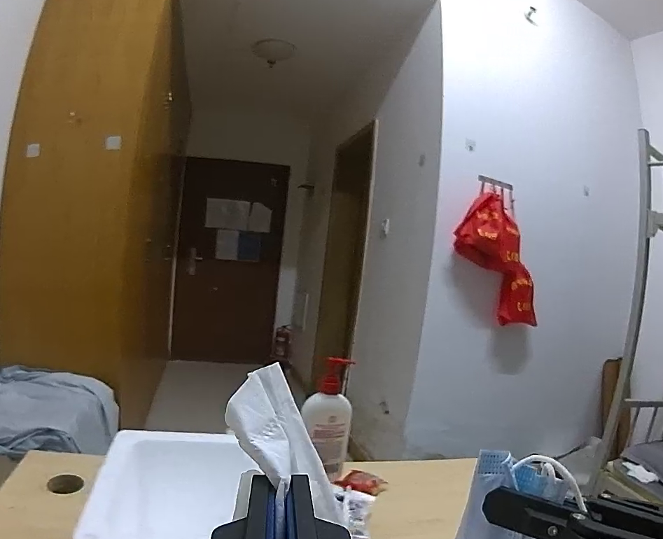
[request] What distance is the spot at pixel (24, 208) from the camera at, in cm? Leave out the unit.
[reply] 146
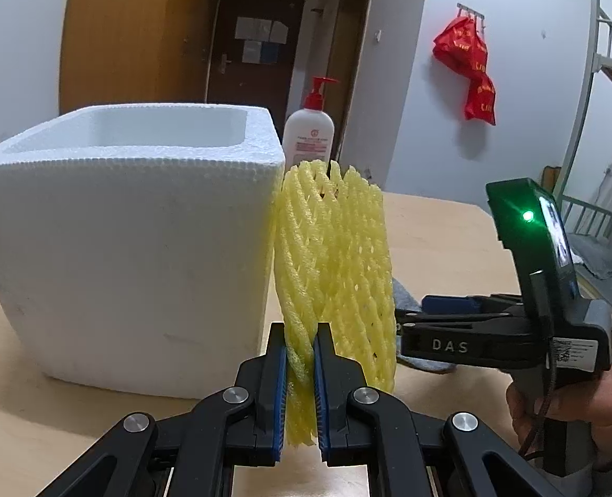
[request] What distance is the spot at pixel (472, 98) from the camera at, in cm? Leave out the unit.
[reply] 151
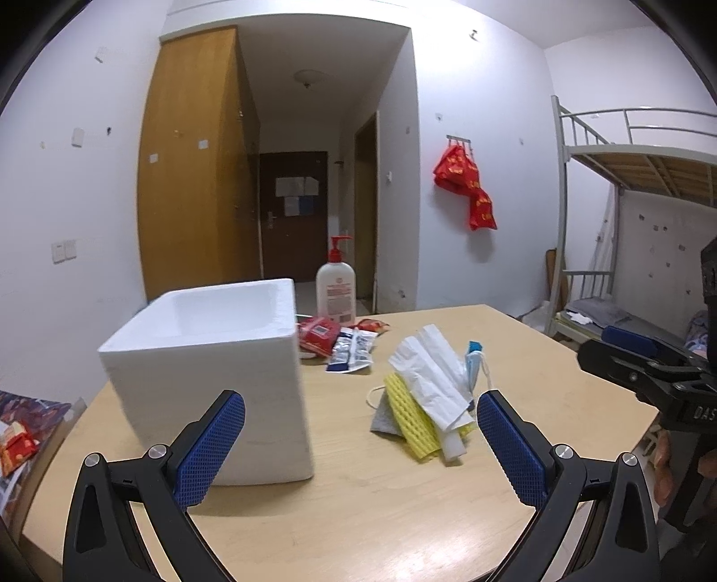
[request] What distance is the spot at pixel (433, 316) from the camera at, in cm? Leave out the unit.
[reply] 68
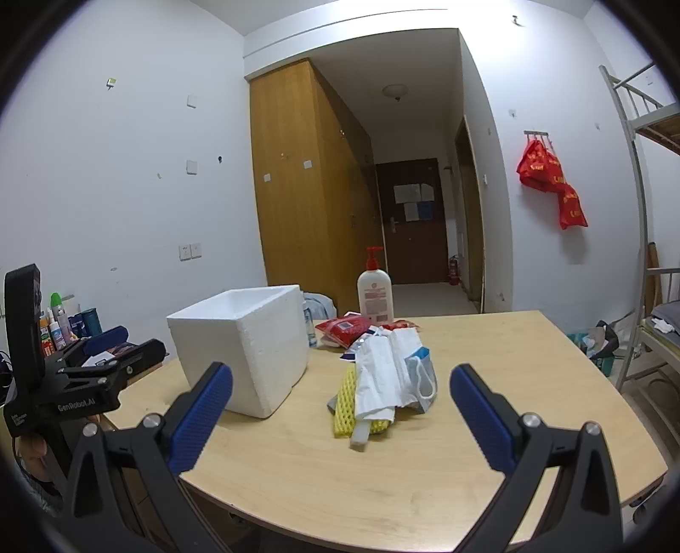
[request] What distance is the spot at pixel (446, 204) from the camera at, in cm? Leave out the unit.
[reply] 380
